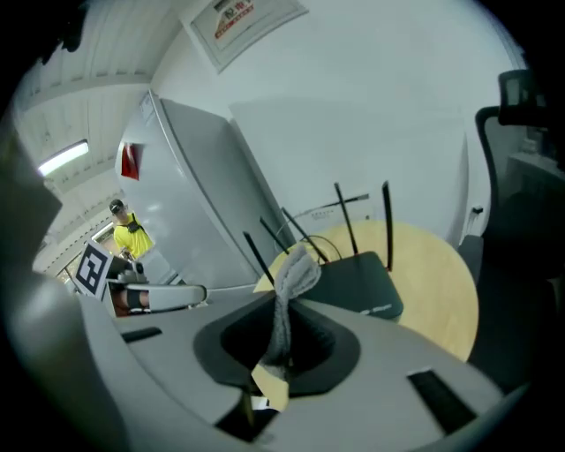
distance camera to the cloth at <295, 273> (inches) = 4.2
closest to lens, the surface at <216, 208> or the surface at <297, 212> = surface at <216, 208>
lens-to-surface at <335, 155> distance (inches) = 18.2
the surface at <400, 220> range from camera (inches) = 18.7
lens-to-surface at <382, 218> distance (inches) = 19.8
